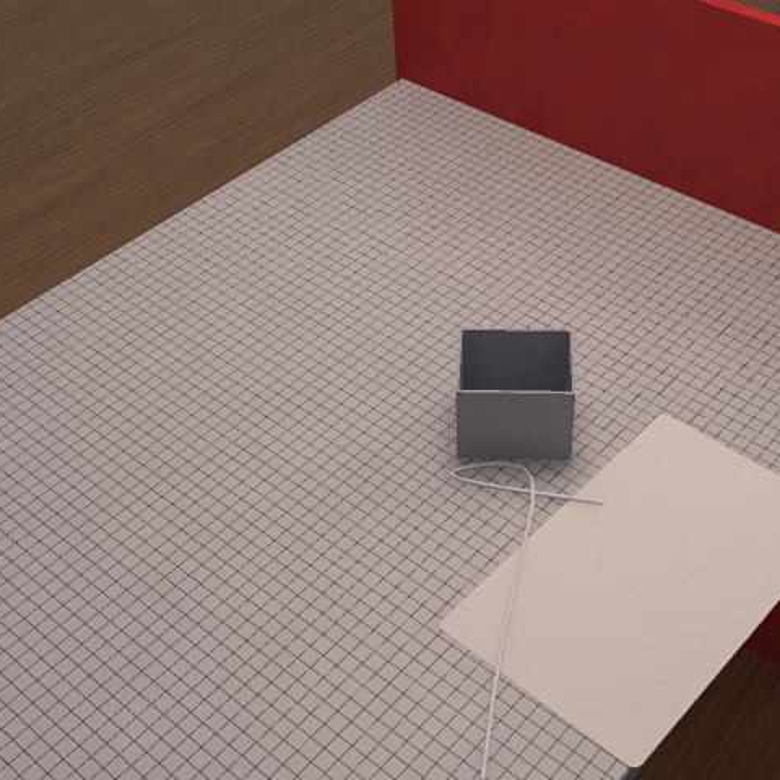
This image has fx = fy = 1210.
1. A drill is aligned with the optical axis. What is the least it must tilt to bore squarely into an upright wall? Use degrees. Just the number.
43
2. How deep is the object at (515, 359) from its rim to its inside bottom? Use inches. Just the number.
3.5
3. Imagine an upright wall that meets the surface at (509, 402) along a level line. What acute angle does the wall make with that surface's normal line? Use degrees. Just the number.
90
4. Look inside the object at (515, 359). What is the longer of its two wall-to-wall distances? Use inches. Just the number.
4.3
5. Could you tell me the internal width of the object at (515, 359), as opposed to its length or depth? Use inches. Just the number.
3.5
